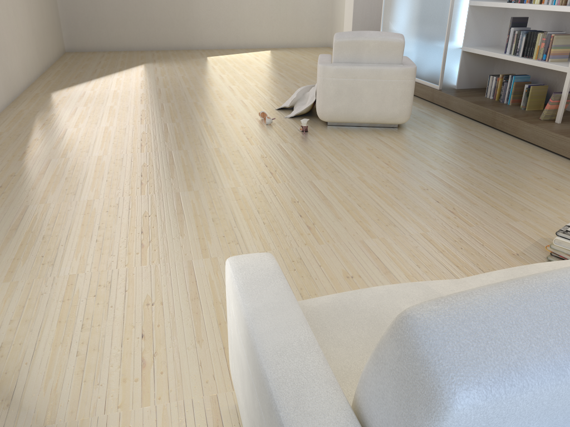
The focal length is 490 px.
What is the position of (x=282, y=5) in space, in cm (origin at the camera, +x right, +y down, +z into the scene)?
(-5, -430, 1019)

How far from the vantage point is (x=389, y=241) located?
262 cm

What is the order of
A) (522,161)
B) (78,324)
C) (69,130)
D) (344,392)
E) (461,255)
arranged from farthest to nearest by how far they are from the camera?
(69,130), (522,161), (461,255), (78,324), (344,392)

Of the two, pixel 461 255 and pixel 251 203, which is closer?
pixel 461 255

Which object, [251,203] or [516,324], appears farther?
[251,203]

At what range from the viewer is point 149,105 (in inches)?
214

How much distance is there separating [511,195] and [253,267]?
2.49 meters

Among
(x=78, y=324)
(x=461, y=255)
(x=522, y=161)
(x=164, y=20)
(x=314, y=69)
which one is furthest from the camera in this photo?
(x=164, y=20)

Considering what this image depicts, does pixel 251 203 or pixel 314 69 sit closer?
pixel 251 203

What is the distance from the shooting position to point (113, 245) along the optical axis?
2545 millimetres

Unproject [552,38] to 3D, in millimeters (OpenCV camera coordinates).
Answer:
(2343, -1534, 4324)

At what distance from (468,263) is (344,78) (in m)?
2.54

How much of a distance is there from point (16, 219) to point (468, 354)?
2.82 meters

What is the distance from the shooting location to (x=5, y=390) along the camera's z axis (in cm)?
164

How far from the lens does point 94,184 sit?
331 cm

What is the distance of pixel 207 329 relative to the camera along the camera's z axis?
6.34 ft

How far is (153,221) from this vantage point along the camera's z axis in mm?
2806

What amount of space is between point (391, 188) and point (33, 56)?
5773mm

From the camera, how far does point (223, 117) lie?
5.02 metres

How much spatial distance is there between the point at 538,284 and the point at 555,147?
384 centimetres

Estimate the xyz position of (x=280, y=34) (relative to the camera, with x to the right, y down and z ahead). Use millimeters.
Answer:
(-100, -3778, 10422)

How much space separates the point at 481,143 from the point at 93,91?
15.0 ft

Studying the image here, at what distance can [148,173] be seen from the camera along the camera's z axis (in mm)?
3517
